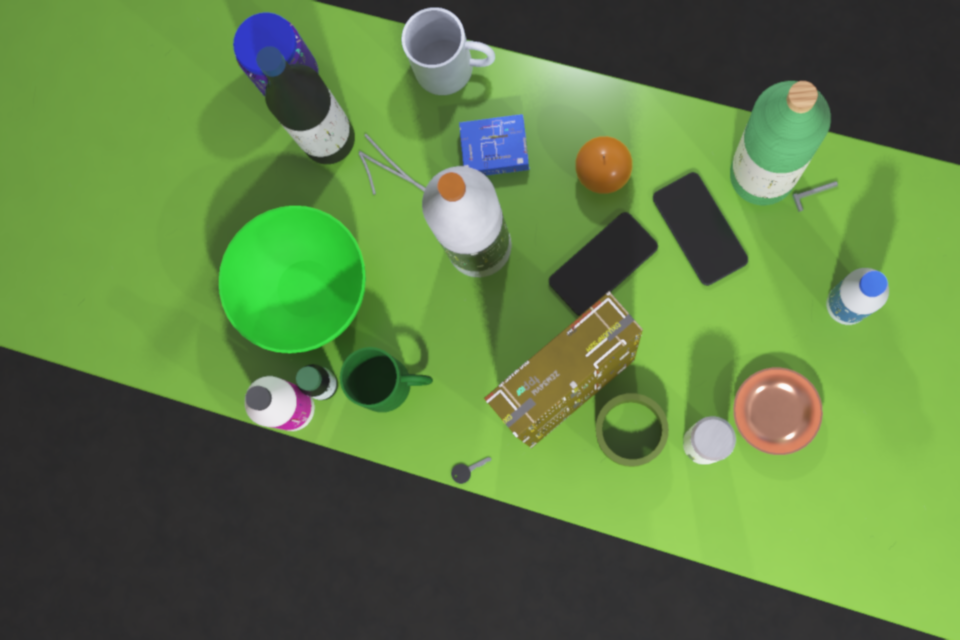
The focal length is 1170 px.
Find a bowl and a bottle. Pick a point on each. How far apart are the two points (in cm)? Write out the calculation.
Bowl: at (292, 279), depth ≈ 160.6 cm
Bottle: at (779, 141), depth ≈ 132.1 cm
Gap across the image ≈ 61.3 cm
Depth gap = 160.6 − 132.1 = 28.5 cm
Total distance = √(gap across the image² + depth gap²) = √(61.3² + 28.5²) = 67.6 cm
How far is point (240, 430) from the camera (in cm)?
239.2
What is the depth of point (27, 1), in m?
1.713
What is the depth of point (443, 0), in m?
2.488
